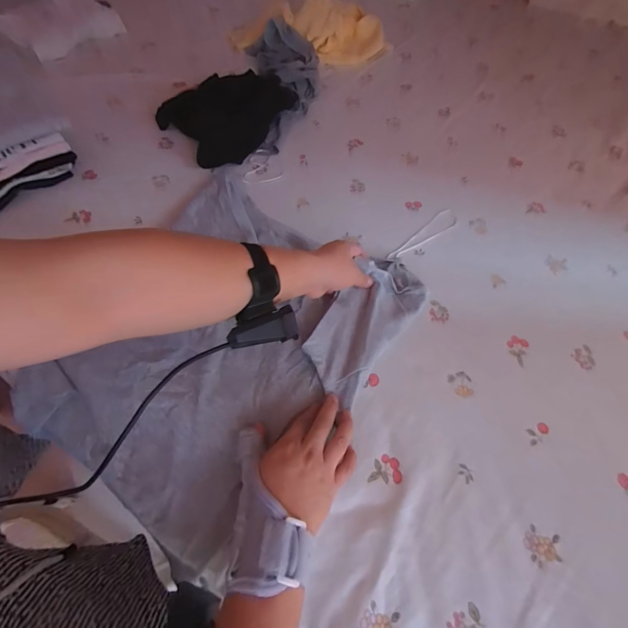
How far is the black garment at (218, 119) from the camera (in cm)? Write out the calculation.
Endpoints: (279, 78), (197, 163)
True span ~ 23.9 cm
Apparent span = sqrt((279 - 197)**2 + (163 - 78)**2) = 118 px
Focal length ~ 360 px
Distance = focal length * true span / apparent span = 360 * 23.9 / 118 = 72.9 cm
